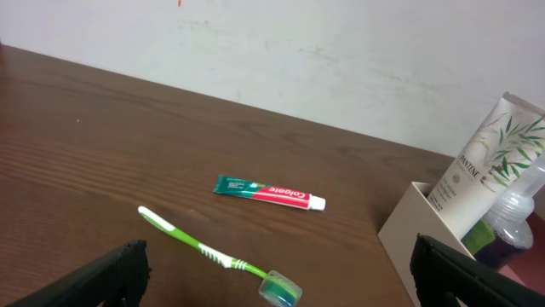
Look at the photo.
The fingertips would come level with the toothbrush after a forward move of 10.0 centimetres.
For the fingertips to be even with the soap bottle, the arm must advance 12.8 centimetres.
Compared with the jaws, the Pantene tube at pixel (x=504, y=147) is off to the right.
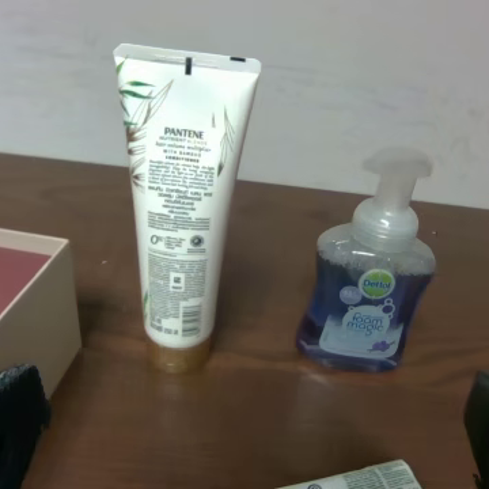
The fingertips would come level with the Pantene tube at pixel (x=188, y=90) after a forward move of 16.9 centimetres.
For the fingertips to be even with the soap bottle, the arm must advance 17.9 centimetres.
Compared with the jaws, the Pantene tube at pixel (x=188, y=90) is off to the left.
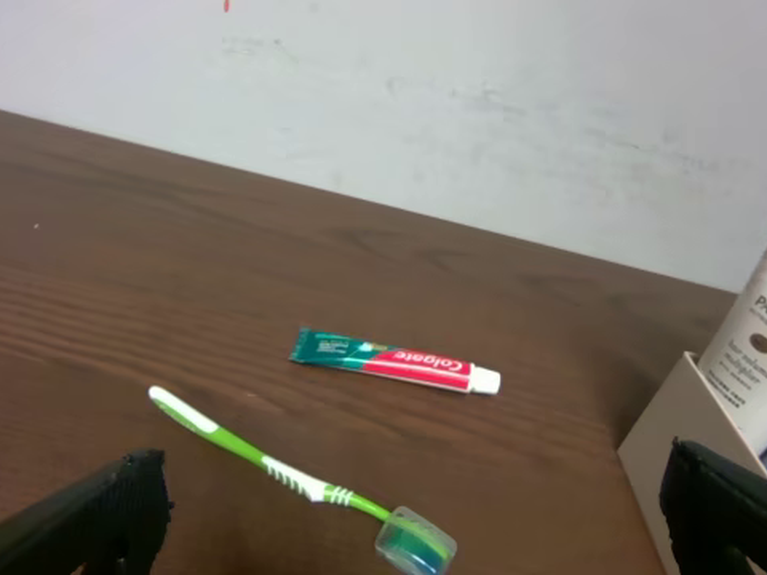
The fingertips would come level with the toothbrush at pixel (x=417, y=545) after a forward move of 10.0 centimetres.
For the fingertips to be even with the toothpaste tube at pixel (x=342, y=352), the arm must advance 23.5 centimetres.
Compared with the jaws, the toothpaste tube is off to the left.
